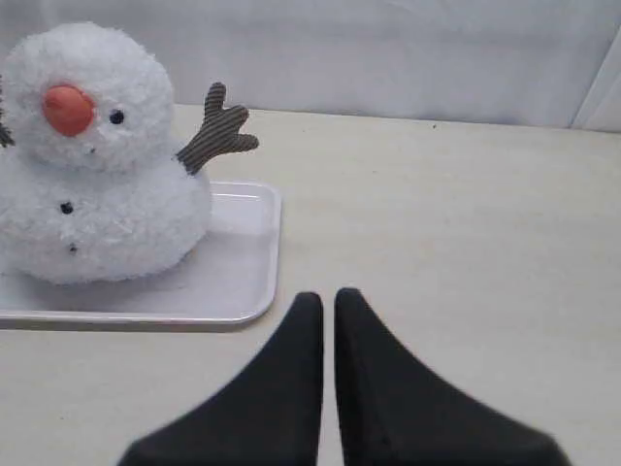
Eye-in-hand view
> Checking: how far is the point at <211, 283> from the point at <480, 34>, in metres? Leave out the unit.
0.497
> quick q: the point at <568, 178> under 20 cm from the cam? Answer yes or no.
no
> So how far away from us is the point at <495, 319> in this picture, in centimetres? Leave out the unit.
37.6
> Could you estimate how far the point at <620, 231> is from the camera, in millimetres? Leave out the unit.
489
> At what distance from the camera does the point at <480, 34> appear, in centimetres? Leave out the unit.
64.2
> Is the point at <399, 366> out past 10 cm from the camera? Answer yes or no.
no
